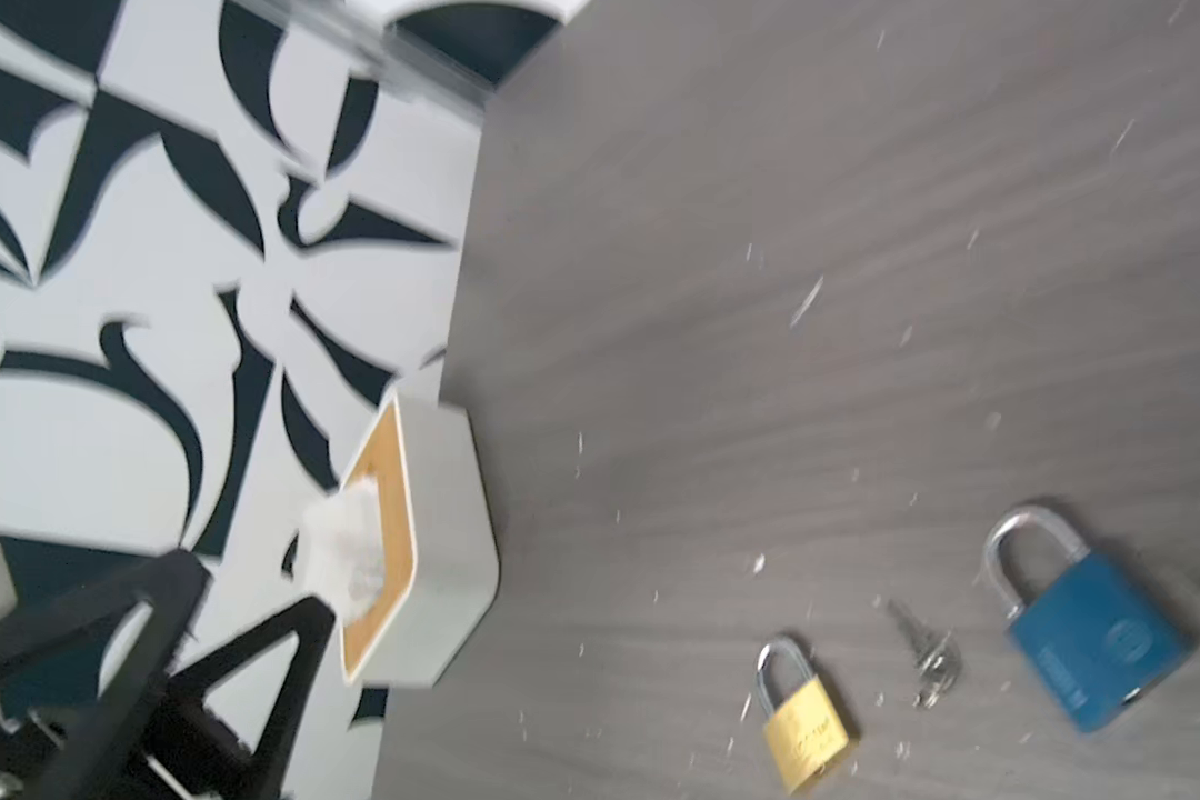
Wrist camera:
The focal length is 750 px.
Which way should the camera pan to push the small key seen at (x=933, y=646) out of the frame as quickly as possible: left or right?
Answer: left
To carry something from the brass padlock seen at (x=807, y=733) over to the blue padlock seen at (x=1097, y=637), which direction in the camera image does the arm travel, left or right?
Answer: right
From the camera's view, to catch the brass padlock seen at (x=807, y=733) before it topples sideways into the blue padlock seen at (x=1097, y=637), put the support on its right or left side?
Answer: right
